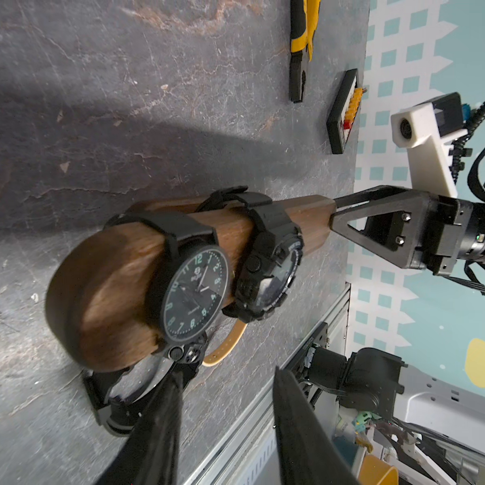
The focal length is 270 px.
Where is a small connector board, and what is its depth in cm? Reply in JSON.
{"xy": [345, 106], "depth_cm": 47.6}
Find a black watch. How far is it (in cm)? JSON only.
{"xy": [273, 256], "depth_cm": 13.6}
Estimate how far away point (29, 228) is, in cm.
13.8
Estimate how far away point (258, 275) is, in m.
0.135
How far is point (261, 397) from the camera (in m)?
0.379
